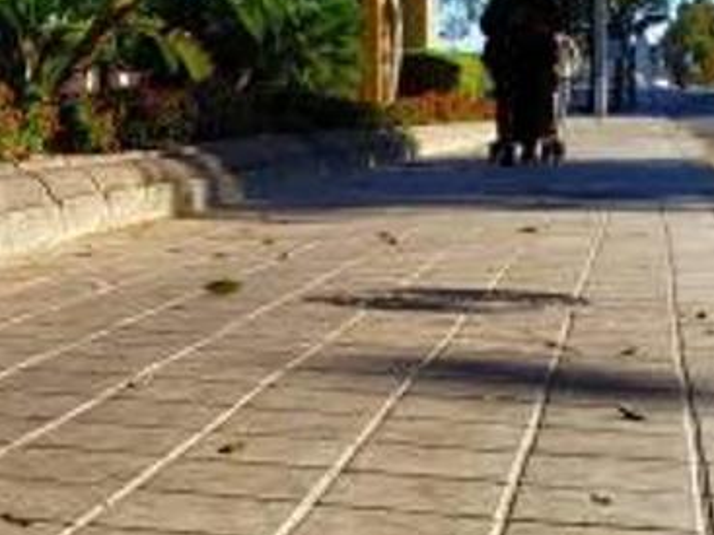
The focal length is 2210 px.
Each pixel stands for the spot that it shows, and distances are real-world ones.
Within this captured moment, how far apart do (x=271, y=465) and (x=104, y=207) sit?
7464mm

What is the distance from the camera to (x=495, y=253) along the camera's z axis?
11.6 metres

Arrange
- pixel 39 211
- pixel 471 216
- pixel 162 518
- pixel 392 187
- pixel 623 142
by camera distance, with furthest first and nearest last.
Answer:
pixel 623 142 > pixel 392 187 > pixel 471 216 > pixel 39 211 > pixel 162 518

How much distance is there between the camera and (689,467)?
569 cm

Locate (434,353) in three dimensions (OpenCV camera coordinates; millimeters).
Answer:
(262, 294, 7706)

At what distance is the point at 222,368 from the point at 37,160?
5718 mm

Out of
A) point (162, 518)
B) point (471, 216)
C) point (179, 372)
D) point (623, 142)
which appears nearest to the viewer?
point (162, 518)

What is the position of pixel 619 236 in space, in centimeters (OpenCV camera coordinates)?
(147, -18, 1288)

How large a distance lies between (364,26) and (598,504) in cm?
1860

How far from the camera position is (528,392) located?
688 cm

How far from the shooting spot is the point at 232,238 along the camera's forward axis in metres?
12.6

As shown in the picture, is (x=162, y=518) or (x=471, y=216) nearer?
(x=162, y=518)

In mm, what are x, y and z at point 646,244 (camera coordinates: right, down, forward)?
(1559, -128, 12395)

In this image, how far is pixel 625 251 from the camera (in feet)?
39.0

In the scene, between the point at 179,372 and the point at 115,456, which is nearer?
the point at 115,456

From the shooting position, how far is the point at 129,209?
13325mm

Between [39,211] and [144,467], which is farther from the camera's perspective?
[39,211]

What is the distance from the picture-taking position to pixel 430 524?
492cm

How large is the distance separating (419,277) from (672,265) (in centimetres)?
153

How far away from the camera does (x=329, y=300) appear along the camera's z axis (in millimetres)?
9272

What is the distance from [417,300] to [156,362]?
216 centimetres

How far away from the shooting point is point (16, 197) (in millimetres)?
11433

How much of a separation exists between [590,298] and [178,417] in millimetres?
3656
